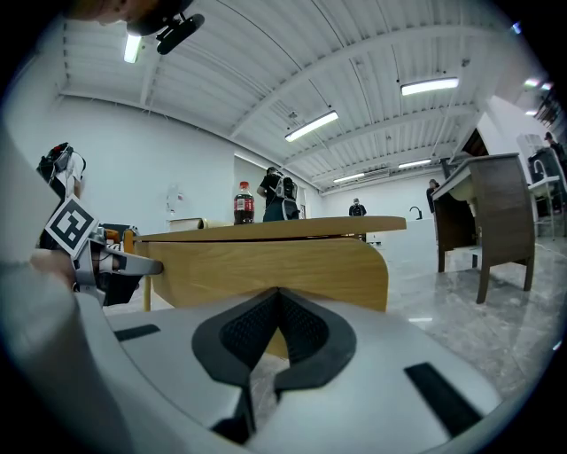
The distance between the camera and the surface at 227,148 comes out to 2.77 m.
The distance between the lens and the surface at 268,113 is 2.29 m.
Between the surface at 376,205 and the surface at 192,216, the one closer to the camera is the surface at 192,216.
